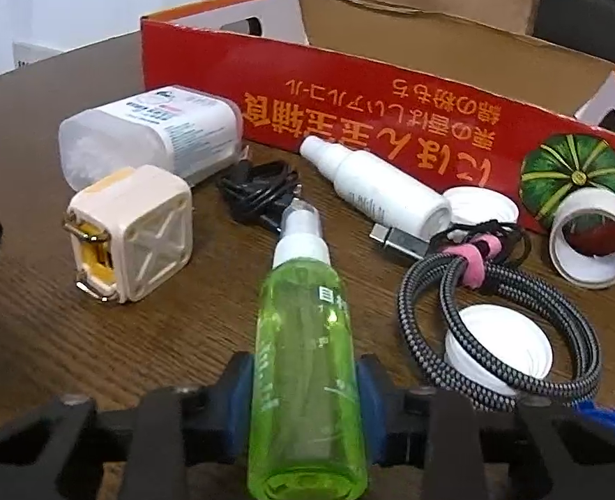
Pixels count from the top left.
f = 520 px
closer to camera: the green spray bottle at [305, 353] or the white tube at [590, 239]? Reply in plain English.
The green spray bottle is nearer the lens.
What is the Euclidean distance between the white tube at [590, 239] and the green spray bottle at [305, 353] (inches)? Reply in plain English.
Roughly 7.7 inches in a straight line.
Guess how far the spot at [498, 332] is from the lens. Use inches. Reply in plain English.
Roughly 7.1 inches from the viewpoint.
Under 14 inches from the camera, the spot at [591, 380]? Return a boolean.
True
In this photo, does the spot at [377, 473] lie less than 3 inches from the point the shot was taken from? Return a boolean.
False
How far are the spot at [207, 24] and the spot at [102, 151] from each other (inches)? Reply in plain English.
approx 7.3 inches
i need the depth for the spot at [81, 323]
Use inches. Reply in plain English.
Roughly 7.5 inches.
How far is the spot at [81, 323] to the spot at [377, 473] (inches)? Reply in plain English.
About 4.9 inches, straight-line.
